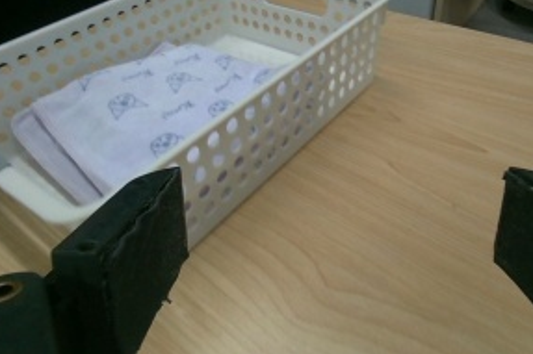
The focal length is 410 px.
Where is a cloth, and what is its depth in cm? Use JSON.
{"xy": [97, 130], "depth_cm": 29.9}
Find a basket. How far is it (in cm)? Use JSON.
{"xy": [207, 8], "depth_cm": 43.0}
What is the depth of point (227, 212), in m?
0.268
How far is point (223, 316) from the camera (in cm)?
22.1
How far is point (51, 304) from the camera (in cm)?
6.1
